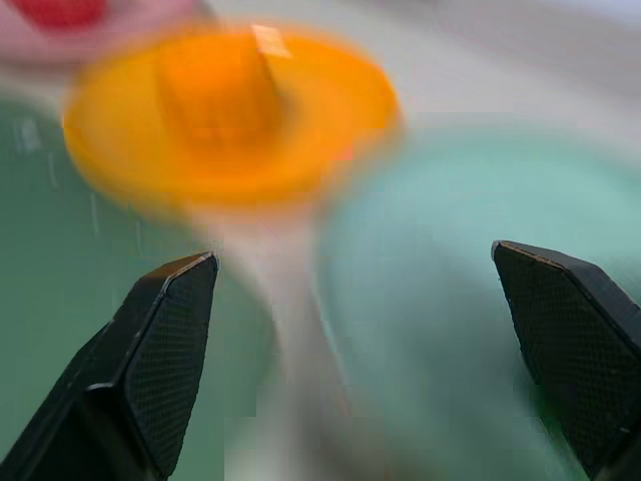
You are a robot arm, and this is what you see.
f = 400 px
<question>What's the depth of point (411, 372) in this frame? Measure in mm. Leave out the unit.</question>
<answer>142</answer>
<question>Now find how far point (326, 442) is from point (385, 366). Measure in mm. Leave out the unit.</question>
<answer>33</answer>
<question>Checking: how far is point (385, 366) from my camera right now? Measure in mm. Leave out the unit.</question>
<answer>145</answer>
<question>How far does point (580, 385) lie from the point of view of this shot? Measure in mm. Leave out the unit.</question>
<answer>69</answer>
